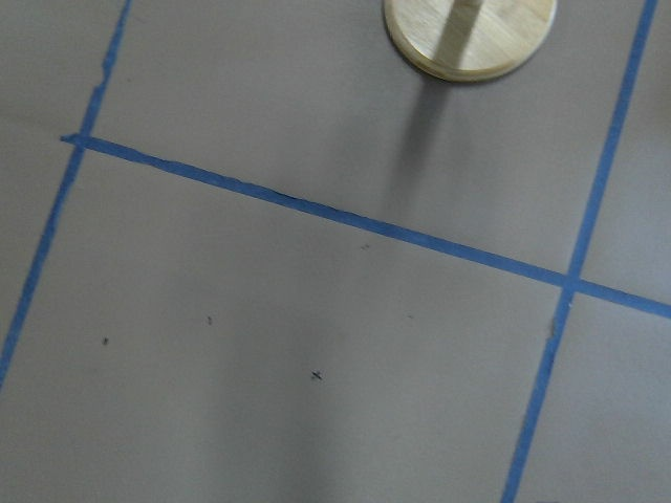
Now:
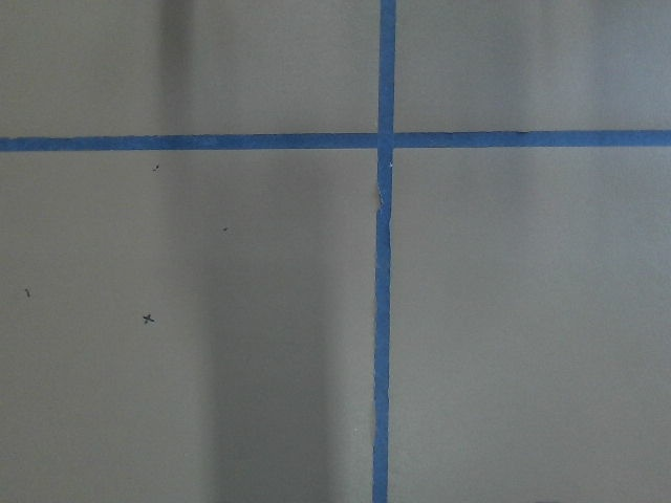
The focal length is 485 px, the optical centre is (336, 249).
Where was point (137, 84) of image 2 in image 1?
[370, 171]
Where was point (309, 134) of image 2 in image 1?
[507, 258]
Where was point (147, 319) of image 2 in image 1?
[315, 375]
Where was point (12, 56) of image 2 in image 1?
[264, 111]
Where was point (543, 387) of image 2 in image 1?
out of view
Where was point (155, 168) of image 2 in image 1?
[365, 246]
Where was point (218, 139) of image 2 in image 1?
[427, 239]
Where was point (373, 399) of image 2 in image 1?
[500, 502]
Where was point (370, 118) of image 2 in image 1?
[562, 261]
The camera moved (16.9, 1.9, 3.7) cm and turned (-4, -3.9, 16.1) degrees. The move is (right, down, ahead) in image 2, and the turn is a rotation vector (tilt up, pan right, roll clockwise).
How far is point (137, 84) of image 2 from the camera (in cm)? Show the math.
Match in image 1: (370, 171)
Lens distortion: small
Without the rotation = (370, 171) rotated by (4, 3.9, -16.1) degrees = (375, 125)
Disparity in x = 375 - 137 = 238 px
Pixels from centre = 375 - 336 = 39 px
Depth = (focal length * move right - pixels from centre * move ahead) / disparity = (485 * 16.9 - 39 * 3.7) / 238 = (8196.5 - 144.3) / 238 = 8052.2 / 238 = 33.8 cm
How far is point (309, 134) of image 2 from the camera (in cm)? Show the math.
Match in image 1: (507, 258)
Lens distortion: small
Without the rotation = (507, 258) rotated by (4, 3.9, -16.1) degrees = (536, 170)
Disparity in x = 536 - 309 = 227 px
Pixels from centre = 536 - 336 = 200 px
Depth = (focal length * move right - pixels from centre * move ahead) / disparity = (485 * 16.9 - 200 * 3.7) / 227 = (8196.5 - 740) / 227 = 7456.5 / 227 = 32.8 cm
